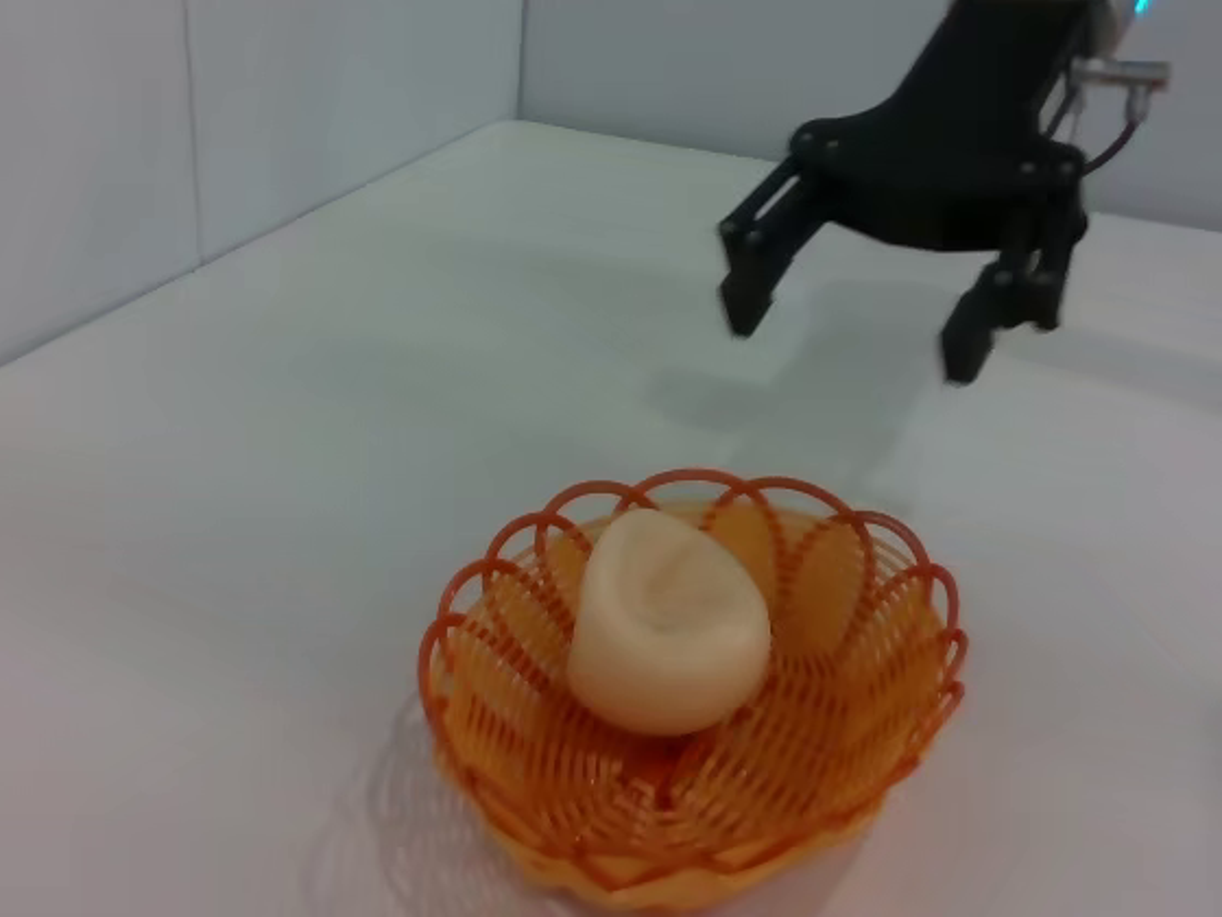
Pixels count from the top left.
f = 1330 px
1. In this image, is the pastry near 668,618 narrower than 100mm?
Yes.
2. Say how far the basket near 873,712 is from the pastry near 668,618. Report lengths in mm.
58mm.
